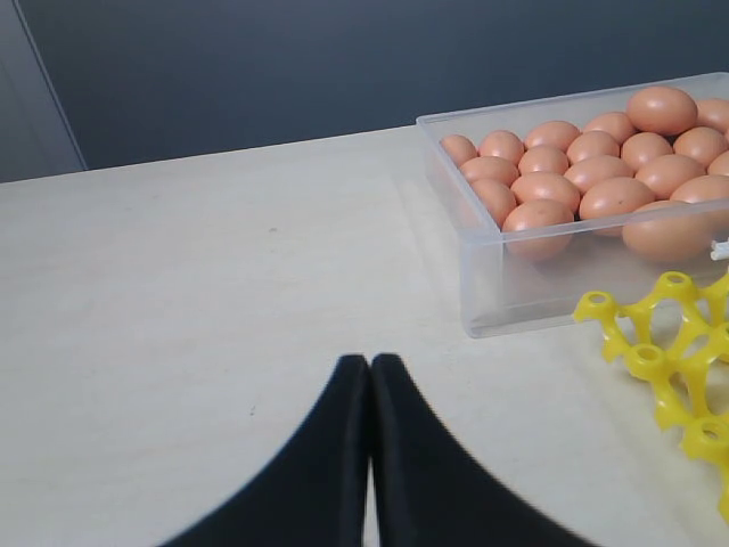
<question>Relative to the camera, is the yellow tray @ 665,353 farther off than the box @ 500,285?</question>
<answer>no</answer>
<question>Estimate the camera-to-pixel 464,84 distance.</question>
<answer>1.025 meters</answer>
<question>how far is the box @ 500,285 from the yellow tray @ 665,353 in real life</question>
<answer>0.095 meters</answer>
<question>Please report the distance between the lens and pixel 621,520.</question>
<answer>0.254 meters</answer>
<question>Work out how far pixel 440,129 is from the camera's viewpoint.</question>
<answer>0.508 meters</answer>
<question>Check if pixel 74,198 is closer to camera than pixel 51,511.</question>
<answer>no</answer>
